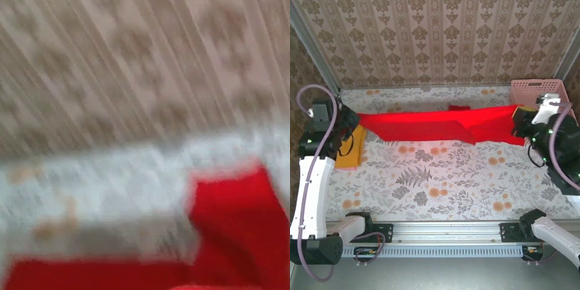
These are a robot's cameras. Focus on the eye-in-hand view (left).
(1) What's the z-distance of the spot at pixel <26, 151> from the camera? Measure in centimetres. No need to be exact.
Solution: Approx. 94 cm
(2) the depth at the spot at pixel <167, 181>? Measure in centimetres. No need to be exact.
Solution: Approx. 69 cm
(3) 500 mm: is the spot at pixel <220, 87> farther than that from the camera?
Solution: Yes
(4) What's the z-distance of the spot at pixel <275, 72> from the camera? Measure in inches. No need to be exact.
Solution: Approx. 26 in
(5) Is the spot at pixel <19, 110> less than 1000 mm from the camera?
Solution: Yes
